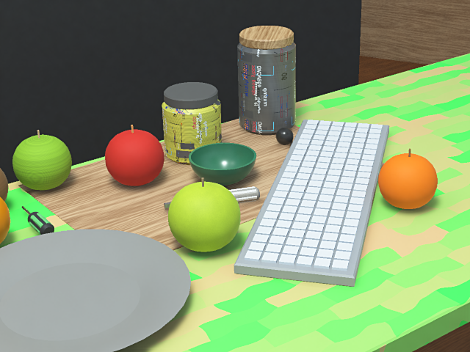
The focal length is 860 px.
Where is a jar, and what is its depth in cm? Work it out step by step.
Pixel: (266, 79)
Opposite edges: (266, 26), (266, 134)
Size in the image = 134 - 26 = 108 px
Actual size ≈ 16.1 cm
Depth = focal length · actual size / size in the image = 860 · 16.1 / 108 = 128.2 cm
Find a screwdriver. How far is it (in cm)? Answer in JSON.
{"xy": [39, 222], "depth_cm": 101.0}
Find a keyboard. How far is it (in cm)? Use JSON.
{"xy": [318, 206], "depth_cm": 103.1}
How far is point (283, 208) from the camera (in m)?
1.028
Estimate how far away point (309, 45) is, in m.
1.852
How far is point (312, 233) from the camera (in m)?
0.971
